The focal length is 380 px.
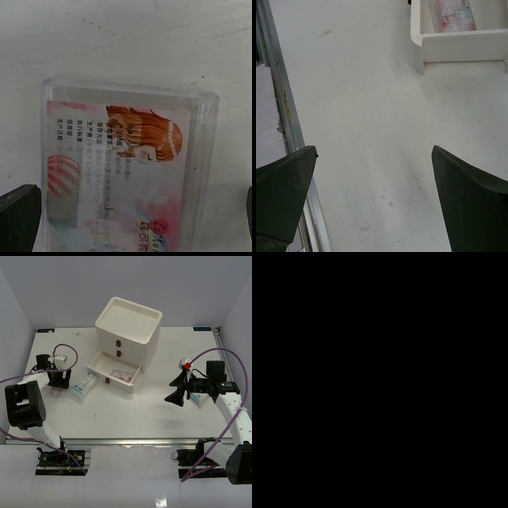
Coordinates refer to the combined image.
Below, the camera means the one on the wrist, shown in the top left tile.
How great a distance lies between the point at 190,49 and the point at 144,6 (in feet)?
0.07

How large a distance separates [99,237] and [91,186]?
2.1 centimetres

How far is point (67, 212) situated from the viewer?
0.476 ft

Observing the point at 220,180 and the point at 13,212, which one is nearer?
the point at 13,212

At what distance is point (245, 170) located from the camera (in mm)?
146

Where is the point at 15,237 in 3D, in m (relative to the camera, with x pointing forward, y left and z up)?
(0.127, 0.037, -0.037)

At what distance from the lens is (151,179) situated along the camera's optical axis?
13.8 centimetres

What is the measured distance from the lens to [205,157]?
147 millimetres

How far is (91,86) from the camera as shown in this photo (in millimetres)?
145

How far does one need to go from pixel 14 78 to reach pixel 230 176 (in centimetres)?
9.2

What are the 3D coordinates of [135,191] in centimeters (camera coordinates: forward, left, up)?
(14.0, -0.4, -2.4)

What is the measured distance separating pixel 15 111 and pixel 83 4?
48mm

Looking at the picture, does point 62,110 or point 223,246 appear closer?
point 62,110

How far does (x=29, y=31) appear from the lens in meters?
0.14

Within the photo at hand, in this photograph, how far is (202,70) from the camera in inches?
5.44

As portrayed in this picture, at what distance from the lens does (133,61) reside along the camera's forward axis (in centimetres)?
14.0

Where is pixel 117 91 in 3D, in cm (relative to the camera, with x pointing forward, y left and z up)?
(14.3, 0.3, 1.3)

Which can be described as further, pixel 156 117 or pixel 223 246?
pixel 223 246

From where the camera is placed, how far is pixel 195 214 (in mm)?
153

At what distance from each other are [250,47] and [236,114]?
0.97 inches

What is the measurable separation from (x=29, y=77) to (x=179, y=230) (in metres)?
0.08
